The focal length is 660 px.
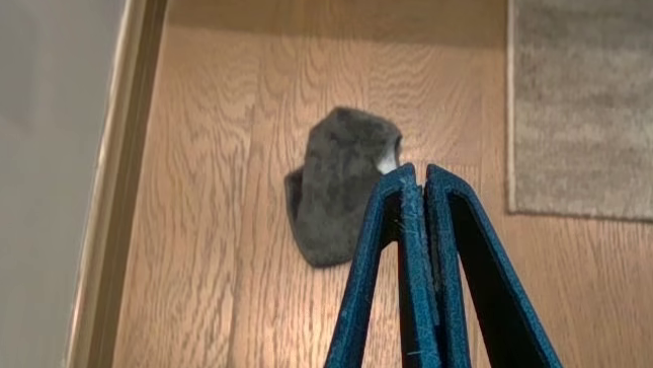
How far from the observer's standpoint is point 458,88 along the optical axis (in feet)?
2.470

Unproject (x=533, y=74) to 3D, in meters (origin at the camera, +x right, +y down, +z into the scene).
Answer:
(0.234, -0.123, 0.747)

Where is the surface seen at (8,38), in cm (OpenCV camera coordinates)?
(-22.5, -10.2, 48.8)

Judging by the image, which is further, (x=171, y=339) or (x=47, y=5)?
(x=171, y=339)

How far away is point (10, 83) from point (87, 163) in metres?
0.148

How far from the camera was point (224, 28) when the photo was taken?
0.786m

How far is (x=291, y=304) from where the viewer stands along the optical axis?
27.23 inches

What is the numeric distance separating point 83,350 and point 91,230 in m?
0.112

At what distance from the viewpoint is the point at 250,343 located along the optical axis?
2.235 feet

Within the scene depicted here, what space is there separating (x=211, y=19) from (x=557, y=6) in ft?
1.322

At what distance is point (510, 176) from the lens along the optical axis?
71.8 centimetres

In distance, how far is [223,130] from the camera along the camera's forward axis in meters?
0.750

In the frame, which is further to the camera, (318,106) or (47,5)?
(318,106)

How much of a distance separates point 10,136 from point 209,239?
0.259 meters

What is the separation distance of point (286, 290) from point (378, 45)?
0.985 ft

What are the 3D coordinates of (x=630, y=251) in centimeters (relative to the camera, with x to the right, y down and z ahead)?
(32.7, 7.3, 69.2)

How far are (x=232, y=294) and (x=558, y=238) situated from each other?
0.354 m

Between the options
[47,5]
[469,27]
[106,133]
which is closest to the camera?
[47,5]

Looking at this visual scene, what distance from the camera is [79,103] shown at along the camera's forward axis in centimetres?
61.2

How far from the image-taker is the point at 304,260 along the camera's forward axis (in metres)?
0.704

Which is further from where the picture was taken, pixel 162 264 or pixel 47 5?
pixel 162 264

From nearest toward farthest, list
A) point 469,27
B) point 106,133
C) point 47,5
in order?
point 47,5 < point 106,133 < point 469,27

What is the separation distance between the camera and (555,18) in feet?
2.508
